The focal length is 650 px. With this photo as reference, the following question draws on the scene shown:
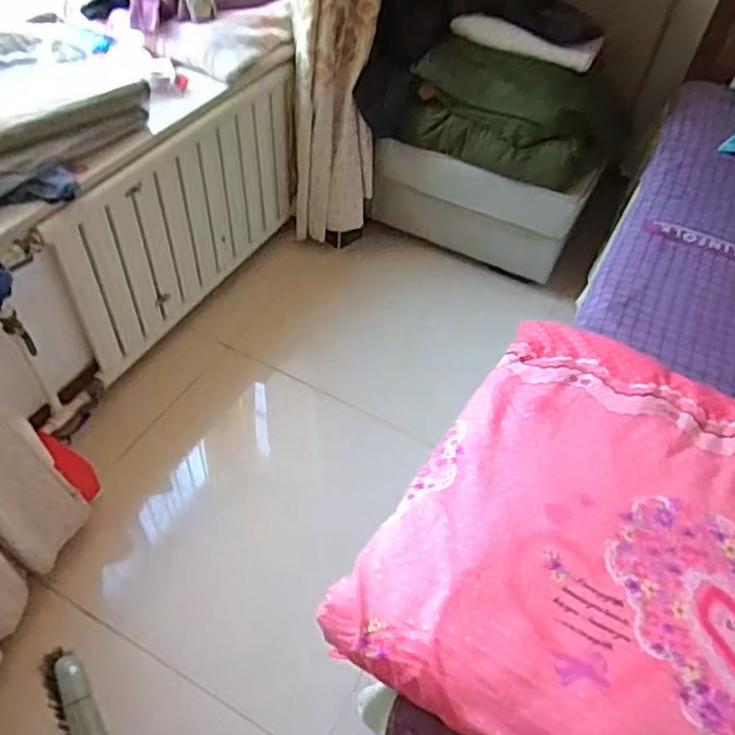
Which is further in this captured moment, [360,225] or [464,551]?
[360,225]

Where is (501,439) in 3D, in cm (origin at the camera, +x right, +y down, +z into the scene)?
(20.7, 11.1, 100.6)

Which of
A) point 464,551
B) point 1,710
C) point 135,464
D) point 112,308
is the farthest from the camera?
point 135,464

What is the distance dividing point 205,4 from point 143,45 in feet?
0.664

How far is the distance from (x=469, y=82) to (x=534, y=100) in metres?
0.190

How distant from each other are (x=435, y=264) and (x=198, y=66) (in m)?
0.950

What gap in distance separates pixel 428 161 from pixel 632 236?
0.657 m

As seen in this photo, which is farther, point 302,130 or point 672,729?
point 302,130

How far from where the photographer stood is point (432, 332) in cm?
225.8

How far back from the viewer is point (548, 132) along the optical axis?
5.653 ft

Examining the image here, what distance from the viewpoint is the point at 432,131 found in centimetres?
186.2

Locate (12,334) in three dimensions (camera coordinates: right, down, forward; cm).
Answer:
(-74.4, -6.9, 136.2)

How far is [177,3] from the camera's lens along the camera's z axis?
164.4 cm

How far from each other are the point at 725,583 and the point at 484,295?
1460 millimetres

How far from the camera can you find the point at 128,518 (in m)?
1.784

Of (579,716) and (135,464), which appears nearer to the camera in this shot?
(579,716)

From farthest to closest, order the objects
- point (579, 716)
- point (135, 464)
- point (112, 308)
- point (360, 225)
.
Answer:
1. point (360, 225)
2. point (135, 464)
3. point (112, 308)
4. point (579, 716)

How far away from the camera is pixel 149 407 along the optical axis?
1.816m

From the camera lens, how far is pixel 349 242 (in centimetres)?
217.0

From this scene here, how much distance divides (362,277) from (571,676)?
5.350ft

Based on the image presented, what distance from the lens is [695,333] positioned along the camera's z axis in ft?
4.401

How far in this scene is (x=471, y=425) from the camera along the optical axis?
104.3 cm

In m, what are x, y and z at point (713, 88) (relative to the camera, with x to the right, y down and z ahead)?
(1.018, -0.821, 1.915)
